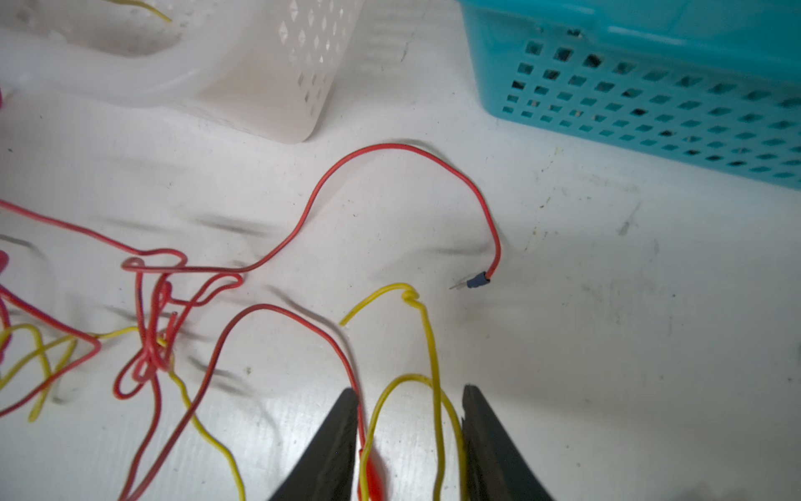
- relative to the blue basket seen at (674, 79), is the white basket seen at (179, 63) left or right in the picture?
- Left.
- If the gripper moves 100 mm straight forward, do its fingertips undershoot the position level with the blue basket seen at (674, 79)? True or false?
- False.
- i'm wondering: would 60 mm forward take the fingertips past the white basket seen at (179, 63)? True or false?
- True.
